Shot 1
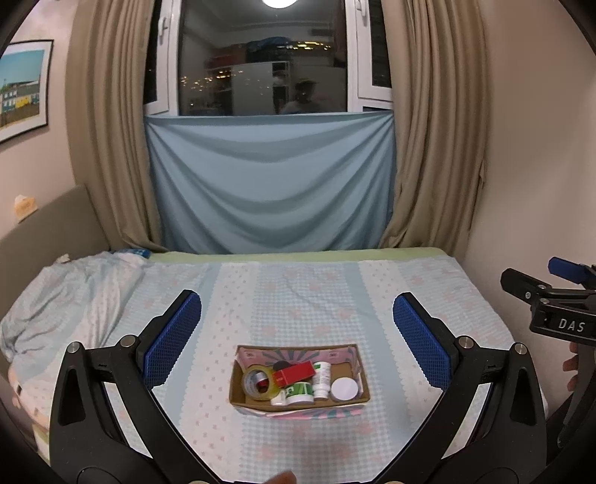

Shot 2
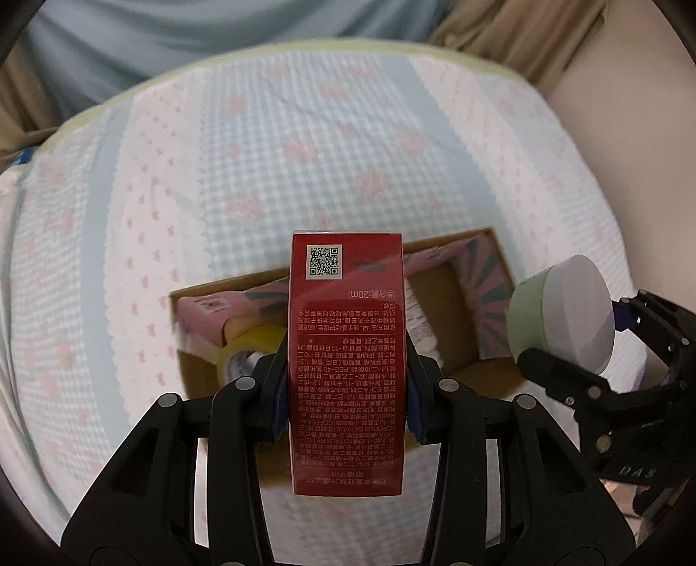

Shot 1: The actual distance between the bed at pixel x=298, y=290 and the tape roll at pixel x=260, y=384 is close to 16.9 inches.
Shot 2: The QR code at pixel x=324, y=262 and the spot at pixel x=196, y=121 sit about 16.5 inches from each other.
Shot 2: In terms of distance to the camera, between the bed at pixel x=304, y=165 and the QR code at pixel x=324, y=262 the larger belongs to the bed.
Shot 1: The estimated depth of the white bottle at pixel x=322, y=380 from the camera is 20.2 inches.
